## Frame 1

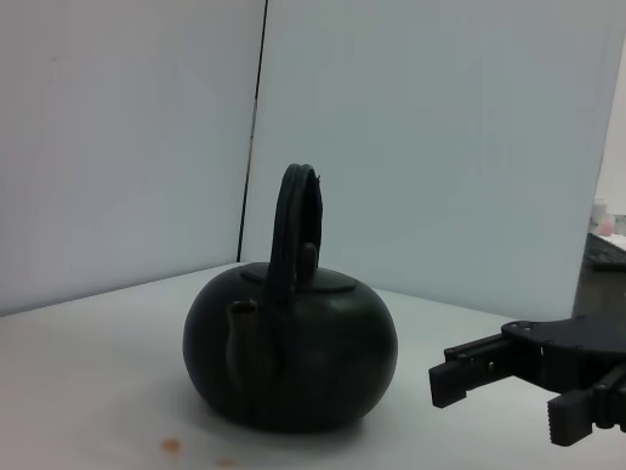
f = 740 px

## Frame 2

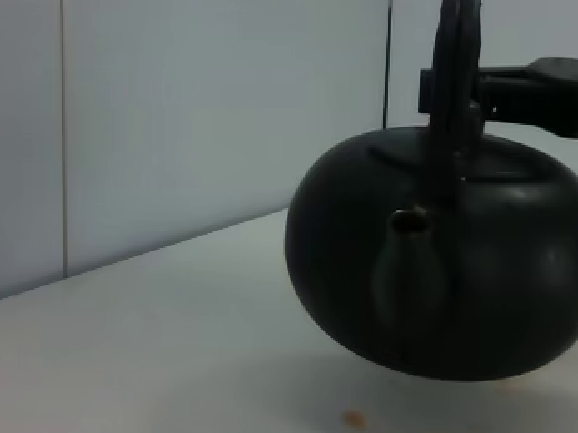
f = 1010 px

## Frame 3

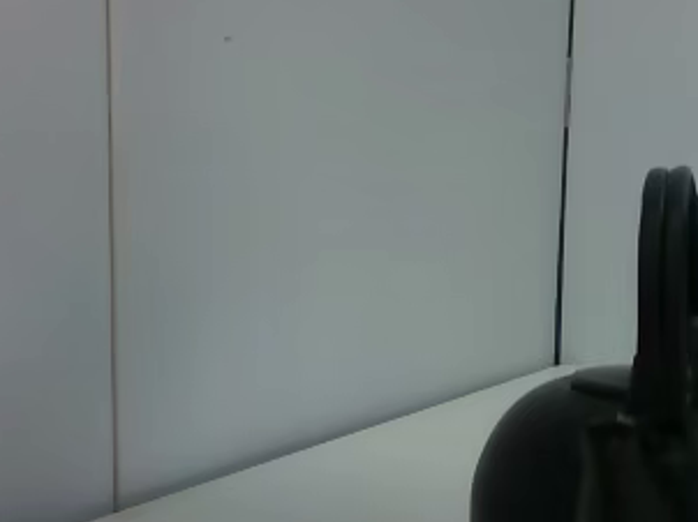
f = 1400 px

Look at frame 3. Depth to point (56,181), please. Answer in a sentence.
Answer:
Along the camera's viewing axis, point (56,181) is 0.586 m out.
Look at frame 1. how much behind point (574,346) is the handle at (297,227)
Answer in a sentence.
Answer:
Depth-wise, the handle at (297,227) exceeds point (574,346) by 0.075 m.
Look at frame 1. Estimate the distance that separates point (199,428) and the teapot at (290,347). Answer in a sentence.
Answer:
A straight line from point (199,428) to the teapot at (290,347) would be 0.080 m long.
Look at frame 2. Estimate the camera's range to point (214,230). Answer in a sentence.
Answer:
Point (214,230) has a depth from the camera of 0.771 m.
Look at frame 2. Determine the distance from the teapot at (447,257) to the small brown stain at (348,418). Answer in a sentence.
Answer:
Measured in 3D, the distance from the teapot at (447,257) to the small brown stain at (348,418) is 0.116 m.
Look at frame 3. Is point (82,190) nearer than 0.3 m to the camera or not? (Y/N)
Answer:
N
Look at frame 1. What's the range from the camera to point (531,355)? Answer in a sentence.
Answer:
Looking through the camera, point (531,355) is about 0.370 m away.
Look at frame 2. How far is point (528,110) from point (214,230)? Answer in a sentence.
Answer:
Taking depth into account, point (528,110) and point (214,230) are 0.367 m apart.
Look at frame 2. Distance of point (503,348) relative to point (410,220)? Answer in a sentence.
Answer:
Going straight from point (410,220) to point (503,348) covers 0.056 m.
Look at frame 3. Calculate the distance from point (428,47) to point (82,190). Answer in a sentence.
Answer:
The distance from point (428,47) to point (82,190) is 0.271 m.
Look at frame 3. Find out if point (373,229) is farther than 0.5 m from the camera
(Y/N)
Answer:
Y
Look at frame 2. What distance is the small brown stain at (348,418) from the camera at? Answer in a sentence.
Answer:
The distance between the camera and the small brown stain at (348,418) comes out to 0.449 m.
